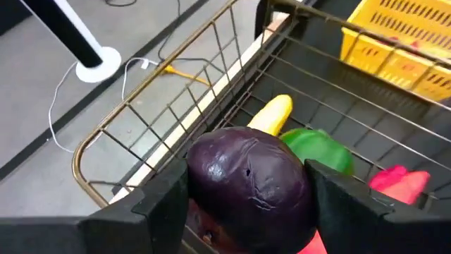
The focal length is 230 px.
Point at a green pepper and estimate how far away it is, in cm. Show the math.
Pixel: (312, 144)
Endpoints: (279, 137), (351, 157)
Apparent size = √((351 − 279)² + (157 − 137)²) = 75 px
Real size ≈ 6.2 cm
Depth = focal length × real size / apparent size = 230 × 6.2 / 75 = 19.0 cm
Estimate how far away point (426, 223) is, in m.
0.047
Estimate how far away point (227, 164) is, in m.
0.087
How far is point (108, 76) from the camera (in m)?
1.422
